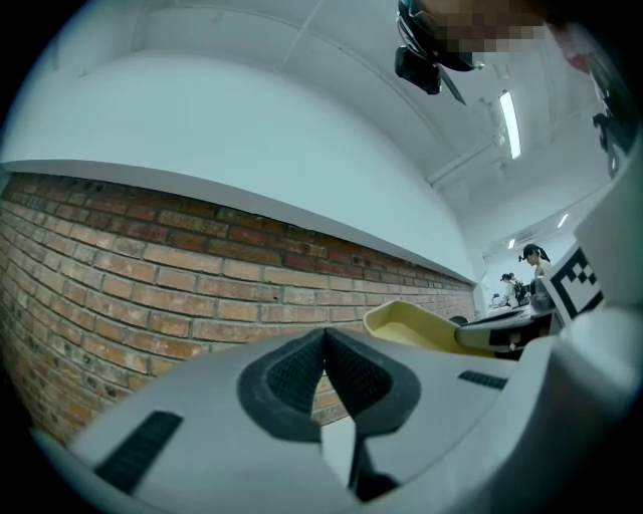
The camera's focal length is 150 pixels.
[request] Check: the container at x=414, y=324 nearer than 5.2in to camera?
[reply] No.
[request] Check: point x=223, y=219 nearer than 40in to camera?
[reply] Yes.
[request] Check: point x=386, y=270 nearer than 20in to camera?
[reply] No.
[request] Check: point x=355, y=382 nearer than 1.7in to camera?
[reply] No.
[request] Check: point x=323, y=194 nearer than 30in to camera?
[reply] Yes.
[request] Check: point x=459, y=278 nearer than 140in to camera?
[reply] Yes.
